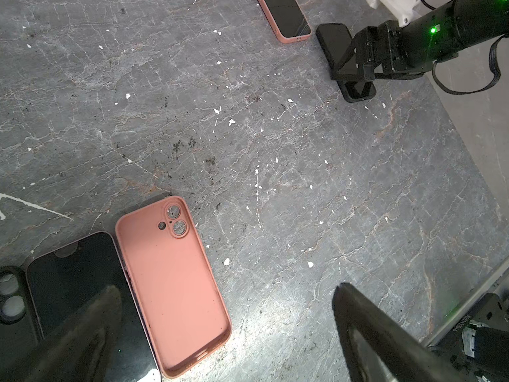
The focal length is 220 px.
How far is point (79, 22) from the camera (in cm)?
28.0
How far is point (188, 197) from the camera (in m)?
0.261
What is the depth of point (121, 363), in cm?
20.0
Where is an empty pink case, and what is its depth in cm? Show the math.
Pixel: (176, 288)
Edges: (136, 299), (212, 272)
Size in the image = sqrt((212 - 136)^2 + (299 - 272)^2) = 81 px
True size ≈ 7.8 cm
Depth = focal length * true size / size in the image = 220 * 7.8 / 81 = 21.2 cm
